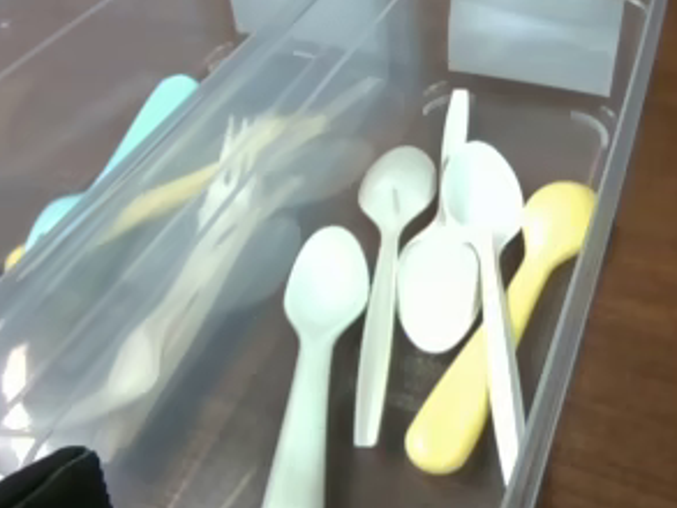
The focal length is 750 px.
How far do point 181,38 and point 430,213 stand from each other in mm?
202

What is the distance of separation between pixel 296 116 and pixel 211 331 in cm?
12.1

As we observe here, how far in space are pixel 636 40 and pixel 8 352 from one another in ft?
0.951

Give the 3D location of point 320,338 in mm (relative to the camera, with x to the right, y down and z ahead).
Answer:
(-6, 32, 293)

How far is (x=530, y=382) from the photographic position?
27.2 centimetres

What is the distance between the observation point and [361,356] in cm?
28.4

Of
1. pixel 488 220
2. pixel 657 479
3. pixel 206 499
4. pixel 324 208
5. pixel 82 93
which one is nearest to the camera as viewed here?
pixel 657 479

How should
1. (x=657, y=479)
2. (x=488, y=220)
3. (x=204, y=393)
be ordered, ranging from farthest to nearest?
(x=488, y=220)
(x=204, y=393)
(x=657, y=479)

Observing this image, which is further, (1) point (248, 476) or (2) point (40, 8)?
(2) point (40, 8)

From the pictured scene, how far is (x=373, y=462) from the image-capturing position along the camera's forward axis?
0.856 ft

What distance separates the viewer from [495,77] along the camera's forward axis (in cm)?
39.5

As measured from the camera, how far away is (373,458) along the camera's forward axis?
0.262m

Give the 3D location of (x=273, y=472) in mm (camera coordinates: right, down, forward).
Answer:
(-20, 72, 260)

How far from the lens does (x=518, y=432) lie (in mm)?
249

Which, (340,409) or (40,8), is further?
(40,8)

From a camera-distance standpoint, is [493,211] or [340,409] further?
[493,211]

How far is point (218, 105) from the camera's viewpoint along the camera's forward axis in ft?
1.018

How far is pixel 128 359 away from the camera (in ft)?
0.998

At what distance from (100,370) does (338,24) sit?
186 millimetres

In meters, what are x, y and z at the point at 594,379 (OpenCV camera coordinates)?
(0.095, 0.047, 0.270)

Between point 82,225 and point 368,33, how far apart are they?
7.52 inches

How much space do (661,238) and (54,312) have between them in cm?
23.9

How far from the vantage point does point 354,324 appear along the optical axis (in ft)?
0.991
